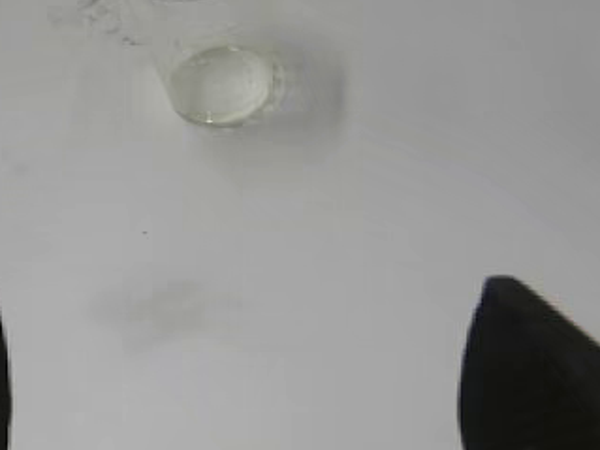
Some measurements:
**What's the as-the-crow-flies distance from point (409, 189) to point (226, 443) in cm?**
In the real scene, point (409, 189) and point (226, 443) are separated by 13.5 cm, point to point.

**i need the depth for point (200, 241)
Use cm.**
The distance between the lens and point (200, 241) is 39.9 cm.

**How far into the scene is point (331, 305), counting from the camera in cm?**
The z-distance from the camera to point (331, 305) is 37.8 cm.

